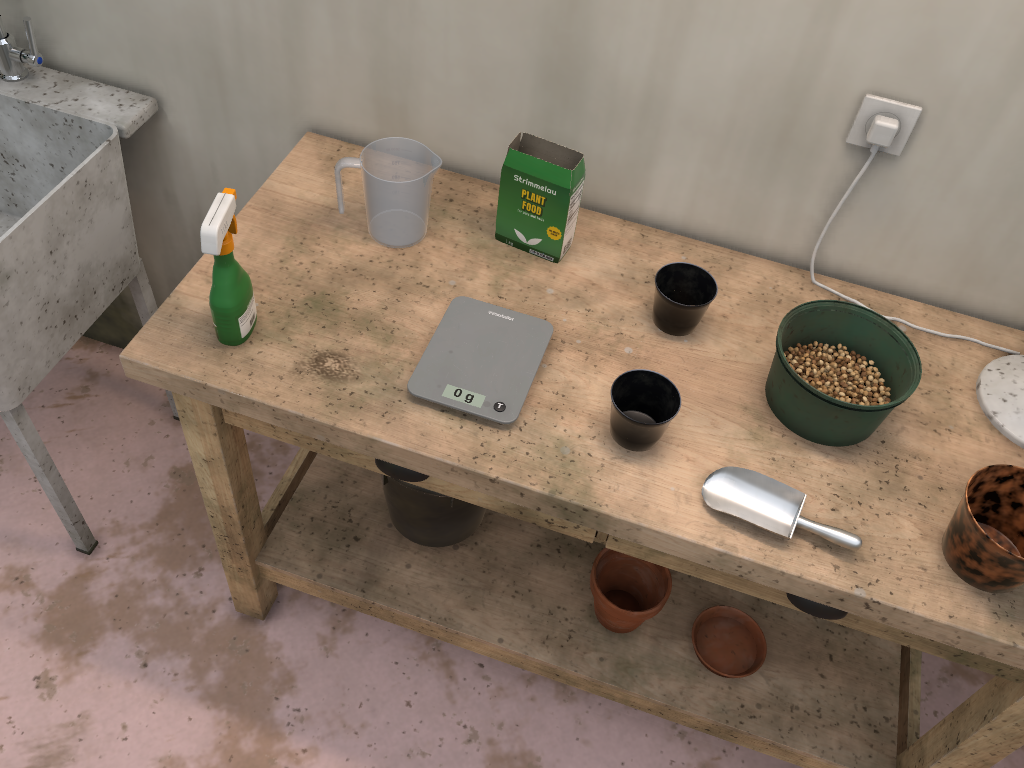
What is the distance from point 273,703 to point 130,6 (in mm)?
1385

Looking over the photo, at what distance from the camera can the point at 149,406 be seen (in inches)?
93.68

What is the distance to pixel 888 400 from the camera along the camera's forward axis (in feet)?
4.514

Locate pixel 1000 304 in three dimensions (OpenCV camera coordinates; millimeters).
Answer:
(822, -134, 1550)

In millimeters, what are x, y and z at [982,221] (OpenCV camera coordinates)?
(742, -256, 1453)

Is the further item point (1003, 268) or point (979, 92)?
point (1003, 268)

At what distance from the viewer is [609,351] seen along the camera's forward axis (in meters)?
1.447

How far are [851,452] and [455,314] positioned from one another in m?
0.631

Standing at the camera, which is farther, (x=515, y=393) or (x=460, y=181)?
(x=460, y=181)

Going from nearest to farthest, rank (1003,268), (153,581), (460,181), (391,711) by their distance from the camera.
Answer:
(1003,268), (460,181), (391,711), (153,581)

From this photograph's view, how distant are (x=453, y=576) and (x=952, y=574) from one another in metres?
0.962

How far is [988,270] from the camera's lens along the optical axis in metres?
1.512

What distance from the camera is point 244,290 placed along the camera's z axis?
1335 millimetres

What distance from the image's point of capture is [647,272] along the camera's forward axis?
5.167ft

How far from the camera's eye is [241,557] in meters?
1.828

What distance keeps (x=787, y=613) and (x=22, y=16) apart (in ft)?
6.268

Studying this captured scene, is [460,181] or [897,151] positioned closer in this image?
[897,151]

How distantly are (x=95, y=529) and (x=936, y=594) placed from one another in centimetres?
178.4

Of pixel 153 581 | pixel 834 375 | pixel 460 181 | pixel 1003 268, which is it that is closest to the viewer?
pixel 834 375

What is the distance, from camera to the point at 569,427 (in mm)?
1341

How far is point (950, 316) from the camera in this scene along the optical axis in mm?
1575

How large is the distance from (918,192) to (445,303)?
2.517 feet

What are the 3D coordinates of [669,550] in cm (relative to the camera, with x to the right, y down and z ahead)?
(21.7, 22.9, 126.8)
